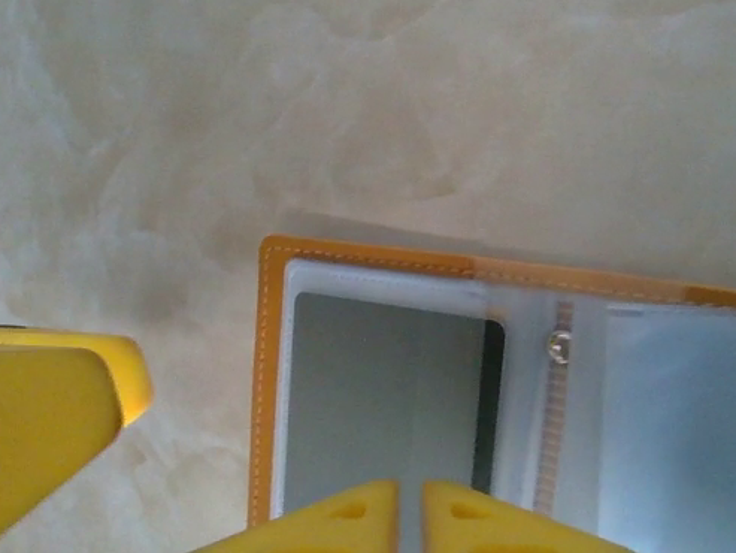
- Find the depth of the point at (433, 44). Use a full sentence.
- Looking through the camera, the point at (433, 44) is about 0.136 m away.
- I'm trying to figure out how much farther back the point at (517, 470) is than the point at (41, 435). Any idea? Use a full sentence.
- With the point at (41, 435) set to zero depth, the point at (517, 470) sits at 0.029 m.
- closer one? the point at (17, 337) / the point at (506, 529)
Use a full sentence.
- Comparing how far the point at (17, 337) and the point at (506, 529) are from the camera, the nearer is the point at (506, 529).
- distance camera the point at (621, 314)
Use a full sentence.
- The camera sees the point at (621, 314) at a depth of 0.104 m.
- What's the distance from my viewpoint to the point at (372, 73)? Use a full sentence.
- In this image, the depth of the point at (372, 73) is roughly 0.146 m.
